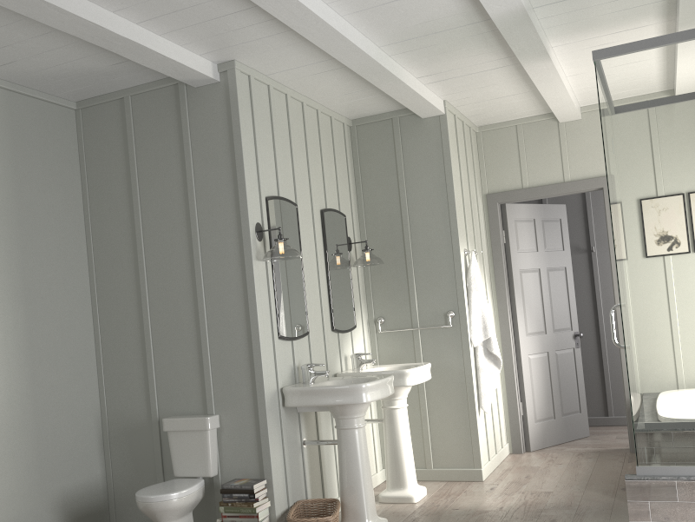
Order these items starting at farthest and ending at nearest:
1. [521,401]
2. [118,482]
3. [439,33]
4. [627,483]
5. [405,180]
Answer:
[521,401] > [405,180] > [118,482] > [439,33] > [627,483]

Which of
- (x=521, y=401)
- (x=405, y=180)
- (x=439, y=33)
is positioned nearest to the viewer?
(x=439, y=33)

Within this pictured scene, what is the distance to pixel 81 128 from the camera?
4788mm

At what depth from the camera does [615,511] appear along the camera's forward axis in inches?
178

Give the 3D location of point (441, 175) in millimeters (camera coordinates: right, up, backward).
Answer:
(687, 630, -5737)

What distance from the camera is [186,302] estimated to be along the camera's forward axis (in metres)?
4.46

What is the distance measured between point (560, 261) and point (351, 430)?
3.30 m

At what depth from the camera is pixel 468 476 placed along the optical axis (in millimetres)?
5570

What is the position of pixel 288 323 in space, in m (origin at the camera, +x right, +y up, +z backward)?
(-0.36, -0.38, -4.60)

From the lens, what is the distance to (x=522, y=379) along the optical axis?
6512 mm

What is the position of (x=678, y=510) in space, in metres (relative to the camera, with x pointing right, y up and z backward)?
(1.41, -1.07, -3.33)

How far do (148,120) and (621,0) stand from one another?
8.87 ft

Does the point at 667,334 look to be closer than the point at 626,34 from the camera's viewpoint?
Yes

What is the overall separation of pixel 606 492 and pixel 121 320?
3270 mm

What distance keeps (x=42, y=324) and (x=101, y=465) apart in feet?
3.21

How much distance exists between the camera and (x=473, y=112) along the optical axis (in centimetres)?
618

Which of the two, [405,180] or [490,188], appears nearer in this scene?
[405,180]

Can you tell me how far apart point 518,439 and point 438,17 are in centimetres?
374

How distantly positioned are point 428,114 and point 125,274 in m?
2.49

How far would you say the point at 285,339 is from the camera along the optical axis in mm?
4531

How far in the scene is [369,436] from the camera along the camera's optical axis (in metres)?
5.64

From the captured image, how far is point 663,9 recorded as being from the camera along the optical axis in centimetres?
435

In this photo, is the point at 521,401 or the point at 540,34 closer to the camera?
the point at 540,34
